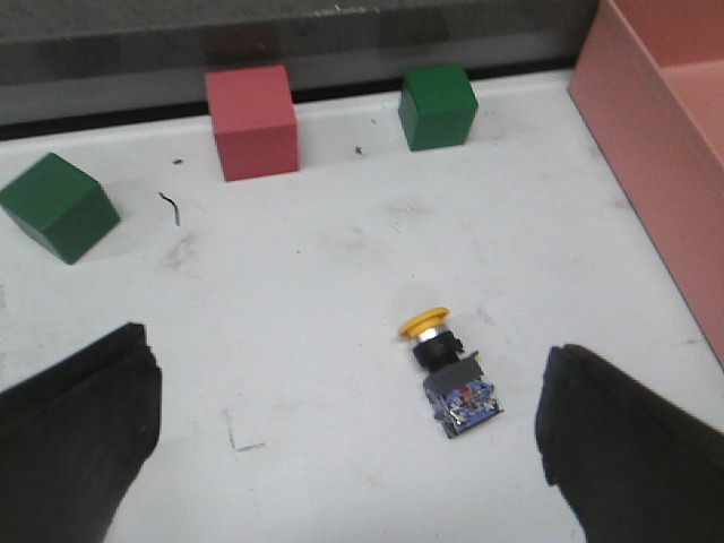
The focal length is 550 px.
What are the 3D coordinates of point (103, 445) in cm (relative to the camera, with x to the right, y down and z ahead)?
(-3.8, 2.9, 8.2)

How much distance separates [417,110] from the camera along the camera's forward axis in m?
0.429

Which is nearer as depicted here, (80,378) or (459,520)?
(80,378)

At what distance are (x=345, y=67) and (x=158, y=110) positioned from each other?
0.161 meters

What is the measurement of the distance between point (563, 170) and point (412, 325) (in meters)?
0.206

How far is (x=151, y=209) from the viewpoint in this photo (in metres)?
0.424

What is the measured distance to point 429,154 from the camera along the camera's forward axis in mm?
466

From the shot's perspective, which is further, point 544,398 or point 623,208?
point 623,208

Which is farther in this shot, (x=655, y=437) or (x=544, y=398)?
(x=544, y=398)

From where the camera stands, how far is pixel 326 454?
346mm

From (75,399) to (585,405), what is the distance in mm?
74

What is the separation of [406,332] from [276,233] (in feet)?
0.420

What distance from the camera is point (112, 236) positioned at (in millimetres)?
411

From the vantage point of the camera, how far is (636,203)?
1.448 feet

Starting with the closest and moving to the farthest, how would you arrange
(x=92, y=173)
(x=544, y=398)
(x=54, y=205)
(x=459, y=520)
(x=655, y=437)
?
(x=655, y=437) < (x=544, y=398) < (x=459, y=520) < (x=54, y=205) < (x=92, y=173)

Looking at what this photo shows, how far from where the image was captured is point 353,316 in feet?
1.288

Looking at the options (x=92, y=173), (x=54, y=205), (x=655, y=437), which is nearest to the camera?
(x=655, y=437)

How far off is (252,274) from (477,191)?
0.626 feet

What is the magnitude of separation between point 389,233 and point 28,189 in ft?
0.817

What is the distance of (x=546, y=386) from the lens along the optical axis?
0.098 meters

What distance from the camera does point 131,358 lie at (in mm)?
89

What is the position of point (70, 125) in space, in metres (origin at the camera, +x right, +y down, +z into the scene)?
(-0.239, -0.099, 0.457)

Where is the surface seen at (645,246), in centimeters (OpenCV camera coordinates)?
(21.8, 0.0, 43.2)
